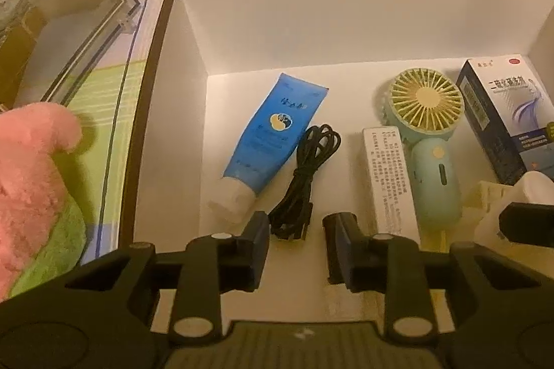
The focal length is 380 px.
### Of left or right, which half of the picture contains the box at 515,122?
right

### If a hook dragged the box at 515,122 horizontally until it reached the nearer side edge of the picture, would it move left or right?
right

